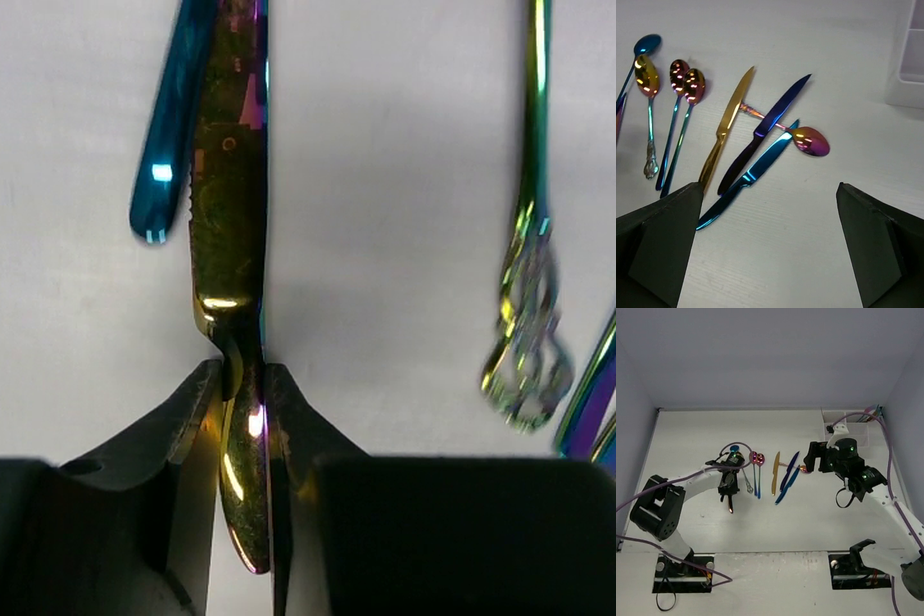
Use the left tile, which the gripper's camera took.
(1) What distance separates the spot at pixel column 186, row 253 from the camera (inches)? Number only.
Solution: 5.2
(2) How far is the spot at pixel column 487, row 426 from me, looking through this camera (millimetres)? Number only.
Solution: 161
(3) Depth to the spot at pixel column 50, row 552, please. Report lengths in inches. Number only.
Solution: 1.4
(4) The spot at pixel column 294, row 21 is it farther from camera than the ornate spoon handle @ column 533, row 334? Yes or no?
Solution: No.
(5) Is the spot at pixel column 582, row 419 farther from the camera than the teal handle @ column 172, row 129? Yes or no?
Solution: Yes.
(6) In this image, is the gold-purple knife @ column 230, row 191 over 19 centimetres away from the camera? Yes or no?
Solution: No.
